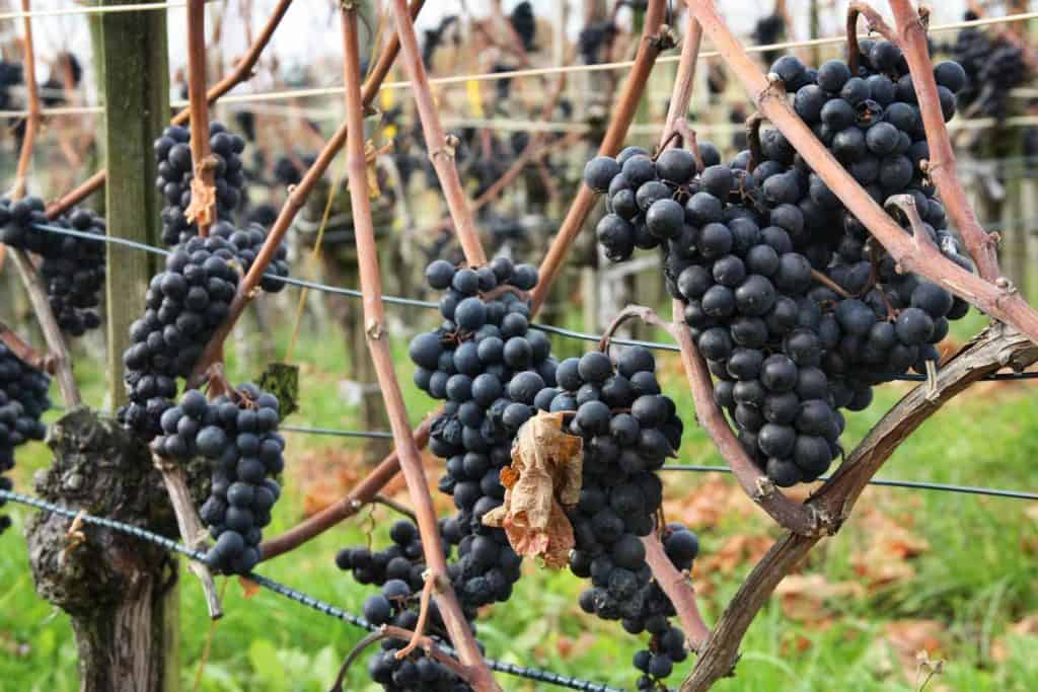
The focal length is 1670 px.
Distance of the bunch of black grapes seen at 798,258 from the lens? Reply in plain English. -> The bunch of black grapes seen at 798,258 sits 71.0 cm from the camera.
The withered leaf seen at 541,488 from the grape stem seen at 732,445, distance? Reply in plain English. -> The actual distance between the withered leaf seen at 541,488 and the grape stem seen at 732,445 is close to 8.8 cm.
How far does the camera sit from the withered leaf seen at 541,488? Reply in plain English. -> The withered leaf seen at 541,488 lies at roughly 74.8 cm from the camera.
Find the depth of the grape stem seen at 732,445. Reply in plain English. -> From the lens, the grape stem seen at 732,445 is about 72.7 cm away.
